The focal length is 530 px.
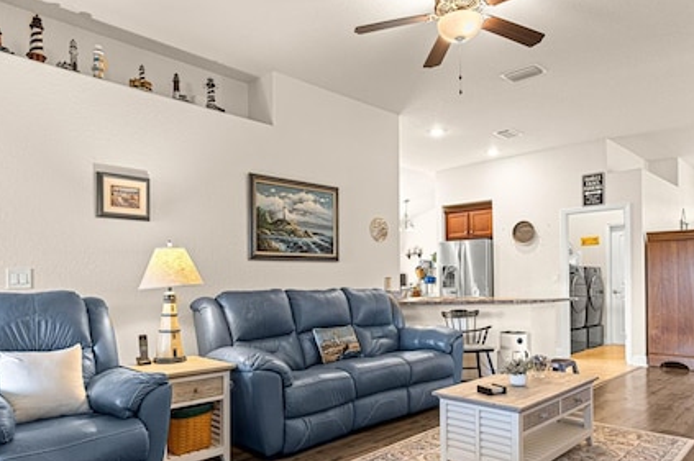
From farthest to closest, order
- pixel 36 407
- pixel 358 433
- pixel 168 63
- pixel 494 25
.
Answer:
pixel 168 63 → pixel 358 433 → pixel 494 25 → pixel 36 407

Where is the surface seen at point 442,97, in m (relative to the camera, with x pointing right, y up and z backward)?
(0.94, 1.29, -5.28)

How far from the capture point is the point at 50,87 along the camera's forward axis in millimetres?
3465

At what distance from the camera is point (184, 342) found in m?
3.97

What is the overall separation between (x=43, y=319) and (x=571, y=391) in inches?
119

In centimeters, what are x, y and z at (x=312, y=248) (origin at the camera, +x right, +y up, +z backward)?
(-31, -17, -486)

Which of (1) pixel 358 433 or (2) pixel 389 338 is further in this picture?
(2) pixel 389 338

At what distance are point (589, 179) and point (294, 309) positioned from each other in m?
4.63

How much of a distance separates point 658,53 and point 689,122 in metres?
2.33

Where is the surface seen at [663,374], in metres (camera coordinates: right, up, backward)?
(3.57, -1.63, -5.79)

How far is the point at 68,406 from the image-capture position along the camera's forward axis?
8.49 feet

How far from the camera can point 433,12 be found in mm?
3245

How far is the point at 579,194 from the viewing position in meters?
6.90

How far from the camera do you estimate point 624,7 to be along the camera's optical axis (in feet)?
11.6

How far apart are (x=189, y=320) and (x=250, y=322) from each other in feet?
1.84

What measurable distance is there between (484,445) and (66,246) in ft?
9.29

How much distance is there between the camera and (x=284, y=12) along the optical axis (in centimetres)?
364

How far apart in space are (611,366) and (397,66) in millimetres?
4540

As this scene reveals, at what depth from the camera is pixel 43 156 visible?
3411 mm

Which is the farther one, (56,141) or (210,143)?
(210,143)

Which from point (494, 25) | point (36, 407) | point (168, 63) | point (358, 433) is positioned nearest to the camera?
point (36, 407)

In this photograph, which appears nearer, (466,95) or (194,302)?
(194,302)

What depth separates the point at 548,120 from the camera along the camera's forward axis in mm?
5995
